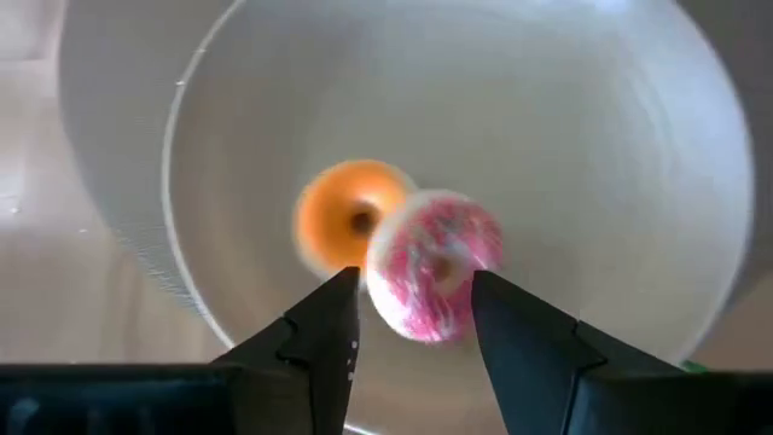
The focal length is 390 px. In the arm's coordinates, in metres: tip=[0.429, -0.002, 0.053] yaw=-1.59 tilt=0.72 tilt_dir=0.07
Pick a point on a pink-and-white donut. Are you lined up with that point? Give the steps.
Pink-and-white donut: pixel (436, 262)
Where the gripper would land if it went straight down: (425, 291)
Offset right in the picture ≈ 0.003 m
Offset up in the picture ≈ 0.009 m
Picture right, in the arm's axes = (cos(yaw), sin(yaw)) = (cos(-1.59), sin(-1.59)) = (-0.019, -1.000)
Picture up, in the arm's axes = (-sin(yaw), cos(yaw)) = (1.000, -0.019)
Move = offset right × picture right + offset up × picture up = 0.003 × (-0.019, -1.000) + 0.009 × (1.000, -0.019) = (0.009, -0.003) m
New position = tip + move = (0.429, -0.002) + (0.009, -0.003) = (0.438, -0.005) m
Length of the move = √(0.009² + (-0.003)²) = 0.009 m
Lined up (within 0.02 m)? 0.009 < 0.02, so yes
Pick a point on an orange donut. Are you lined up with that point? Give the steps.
Orange donut: pixel (346, 218)
Where the gripper would land if it went straight down: (425, 291)
Offset right in the picture ≈ -0.028 m
Offset up in the picture ≈ 0.030 m
Picture right, in the arm's axes = (cos(yaw), sin(yaw)) = (cos(-1.59), sin(-1.59)) = (-0.019, -1.000)
Picture up, in the arm's axes = (-sin(yaw), cos(yaw)) = (1.000, -0.019)
Move = offset right × picture right + offset up × picture up = -0.028 × (-0.019, -1.000) + 0.030 × (1.000, -0.019) = (0.031, 0.027) m
New position = tip + move = (0.429, -0.002) + (0.031, 0.027) = (0.460, 0.025) m
Length of the move = √(0.031² + 0.027²) = 0.041 m
Lined up (within 0.02 m)? 0.041 ≥ 0.02, so no
